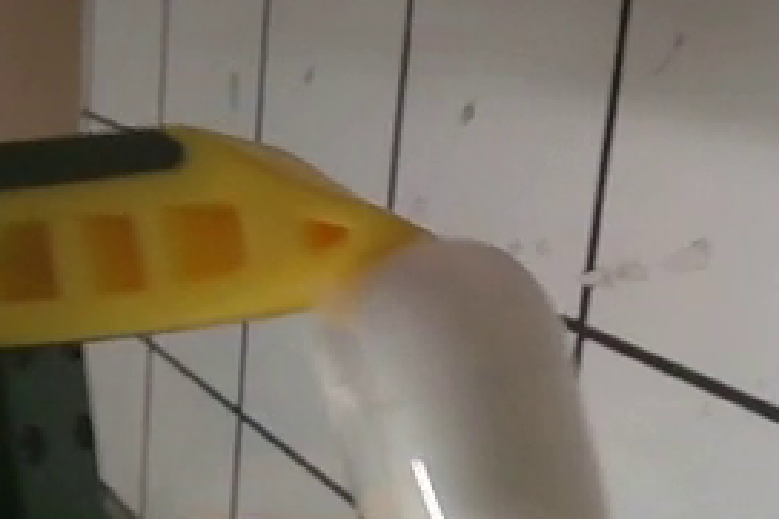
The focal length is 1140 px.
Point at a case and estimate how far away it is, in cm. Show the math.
Pixel: (462, 434)
Edges: (353, 478), (586, 414)
Size in the image = √((586 − 353)² + (478 − 414)²) = 242 px
Physical size ≈ 3.0 cm
Distance = focal length × physical size ÷ size in the image = 1140 × 3.0 ÷ 242 = 14.1 cm
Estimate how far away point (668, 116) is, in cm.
28.9
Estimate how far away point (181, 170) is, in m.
0.146
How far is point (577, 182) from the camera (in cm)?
31.7
